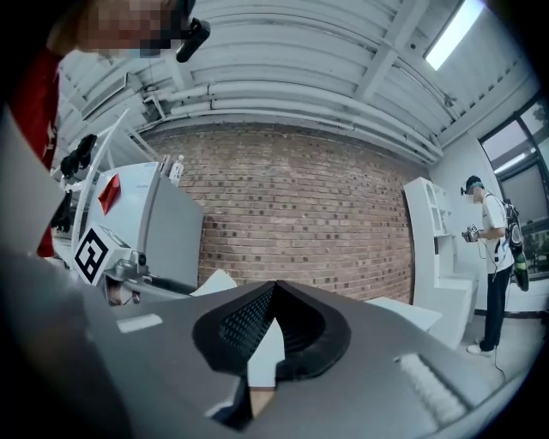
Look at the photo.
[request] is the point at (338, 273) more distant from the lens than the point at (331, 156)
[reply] No.
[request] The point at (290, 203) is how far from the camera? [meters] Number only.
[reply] 1.036
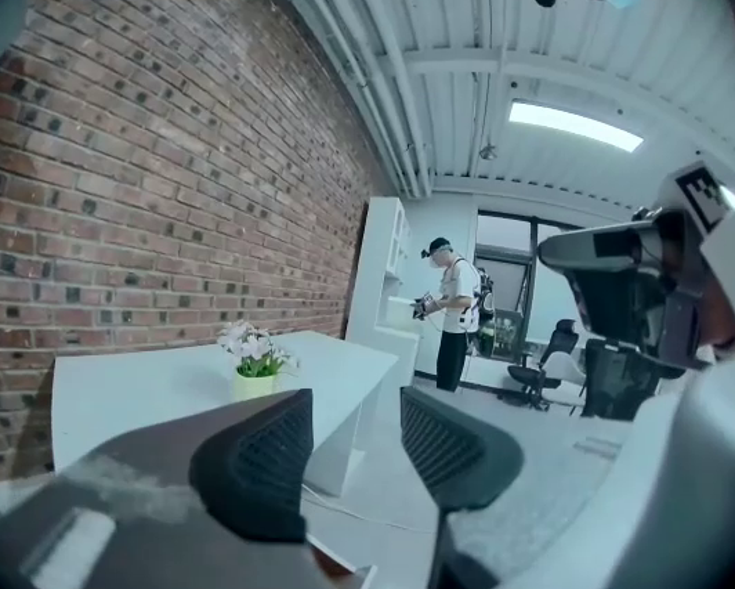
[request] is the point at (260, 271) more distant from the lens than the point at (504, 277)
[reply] No.
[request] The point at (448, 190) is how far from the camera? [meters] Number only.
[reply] 2.570
